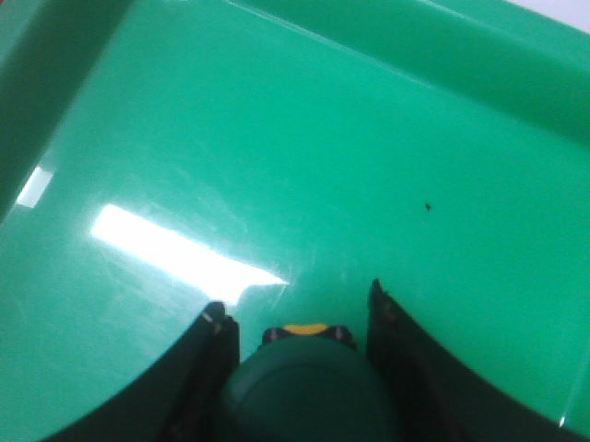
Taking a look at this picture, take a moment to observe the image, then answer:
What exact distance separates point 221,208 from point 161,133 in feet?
0.133

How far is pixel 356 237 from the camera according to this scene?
178 millimetres

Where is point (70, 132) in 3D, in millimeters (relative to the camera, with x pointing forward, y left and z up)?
(185, 90, 32)

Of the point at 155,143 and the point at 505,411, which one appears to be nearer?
the point at 505,411

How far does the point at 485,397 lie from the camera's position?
2.79 inches

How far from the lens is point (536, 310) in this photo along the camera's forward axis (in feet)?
0.566

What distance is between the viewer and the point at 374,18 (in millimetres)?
177

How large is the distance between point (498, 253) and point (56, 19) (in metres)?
0.189

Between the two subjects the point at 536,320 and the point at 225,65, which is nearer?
the point at 536,320

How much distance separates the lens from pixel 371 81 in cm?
19.2

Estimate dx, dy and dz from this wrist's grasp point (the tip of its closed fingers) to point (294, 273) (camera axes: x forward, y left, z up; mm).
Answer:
(59, 2, 7)

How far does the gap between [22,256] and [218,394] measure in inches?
4.77

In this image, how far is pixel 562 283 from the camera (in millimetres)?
175

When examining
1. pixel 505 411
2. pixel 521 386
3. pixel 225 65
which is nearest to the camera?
pixel 505 411

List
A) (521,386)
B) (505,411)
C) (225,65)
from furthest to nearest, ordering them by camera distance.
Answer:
(225,65), (521,386), (505,411)

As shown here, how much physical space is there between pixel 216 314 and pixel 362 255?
86 mm

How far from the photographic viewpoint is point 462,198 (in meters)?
0.181

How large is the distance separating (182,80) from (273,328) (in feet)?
0.415

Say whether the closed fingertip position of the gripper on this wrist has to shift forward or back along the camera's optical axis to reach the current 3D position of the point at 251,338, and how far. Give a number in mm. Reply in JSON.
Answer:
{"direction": "forward", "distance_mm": 54}

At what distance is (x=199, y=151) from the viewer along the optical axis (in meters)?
0.185

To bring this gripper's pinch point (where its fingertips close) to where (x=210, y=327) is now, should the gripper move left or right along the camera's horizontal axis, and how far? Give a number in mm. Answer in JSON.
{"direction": "left", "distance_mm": 20}

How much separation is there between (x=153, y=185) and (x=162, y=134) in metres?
0.022

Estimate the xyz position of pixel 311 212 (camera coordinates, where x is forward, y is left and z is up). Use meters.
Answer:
(0.180, -0.008, -0.001)

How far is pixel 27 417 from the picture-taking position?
16.5 centimetres

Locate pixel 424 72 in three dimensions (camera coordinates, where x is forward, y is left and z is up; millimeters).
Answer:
(186, -54, 56)

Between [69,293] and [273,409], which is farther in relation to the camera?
[69,293]

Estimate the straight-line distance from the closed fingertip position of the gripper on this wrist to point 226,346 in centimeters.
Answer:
2.2
